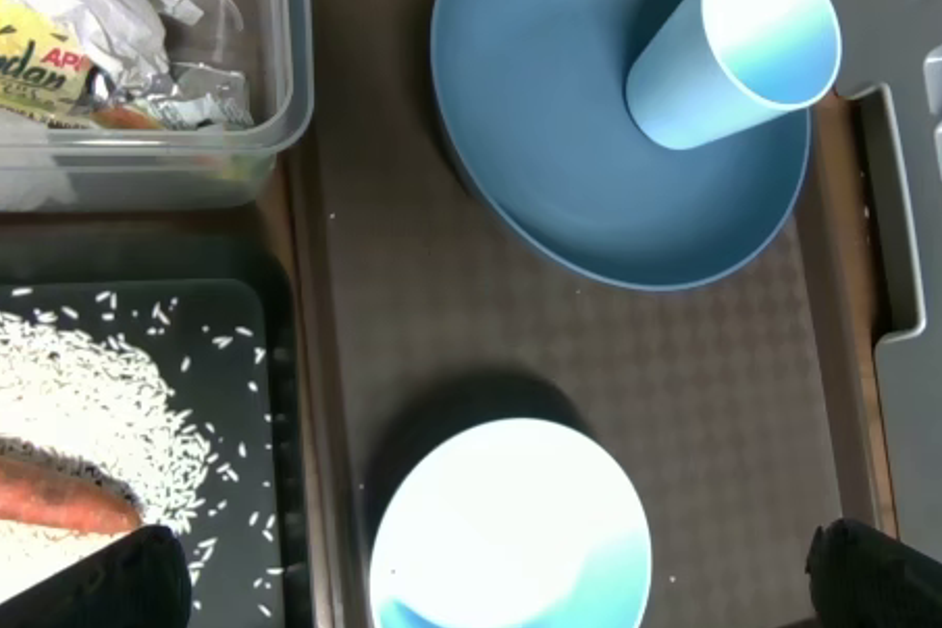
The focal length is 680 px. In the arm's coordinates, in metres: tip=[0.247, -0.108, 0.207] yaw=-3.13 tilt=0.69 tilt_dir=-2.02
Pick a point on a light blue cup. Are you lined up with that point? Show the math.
Light blue cup: at (772, 15)
Spot straight below the gripper: (320, 468)
Error right in the picture ≈ 0.192 m
Error up in the picture ≈ 0.215 m
Picture right, in the arm's axes = (cos(yaw), sin(yaw)) = (cos(-3.13), sin(-3.13)) = (-1.000, -0.012)
Picture up, in the arm's axes = (-sin(yaw), cos(yaw)) = (0.012, -1.000)
Move = error right · picture right + error up · picture up = 0.192 · (-1.000, -0.012) + 0.215 · (0.012, -1.000) = (-0.189, -0.217) m
Goal = tip + move = (0.247, -0.108) + (-0.189, -0.217) = (0.058, -0.325) m
Length of the move = √((-0.189)² + (-0.217)²) = 0.288 m
Lined up (within 0.02 m)? 0.288 ≥ 0.02, so no
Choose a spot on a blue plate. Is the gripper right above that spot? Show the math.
Blue plate: at (651, 217)
Spot straight below the gripper: (320, 468)
Error right in the picture ≈ 0.165 m
Error up in the picture ≈ 0.130 m
Picture right, in the arm's axes = (cos(yaw), sin(yaw)) = (cos(-3.13), sin(-3.13)) = (-1.000, -0.012)
Picture up, in the arm's axes = (-sin(yaw), cos(yaw)) = (0.012, -1.000)
Move = error right · picture right + error up · picture up = 0.165 · (-1.000, -0.012) + 0.130 · (0.012, -1.000) = (-0.163, -0.132) m
Goal = tip + move = (0.247, -0.108) + (-0.163, -0.132) = (0.084, -0.240) m
Length of the move = √((-0.163)² + (-0.132)²) = 0.210 m
Lined up (within 0.02 m)? 0.210 ≥ 0.02, so no
